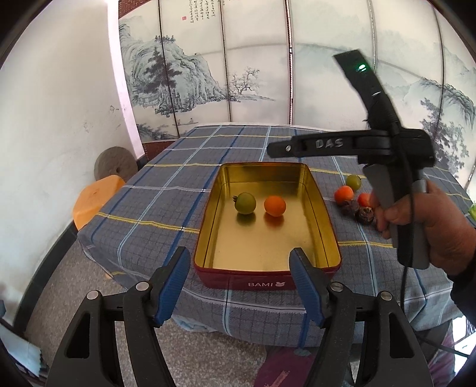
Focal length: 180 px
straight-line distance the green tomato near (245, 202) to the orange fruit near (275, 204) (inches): 1.9
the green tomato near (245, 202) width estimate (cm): 3.6
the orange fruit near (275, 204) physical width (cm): 3.7
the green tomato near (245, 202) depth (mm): 301
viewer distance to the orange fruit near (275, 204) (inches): 11.6
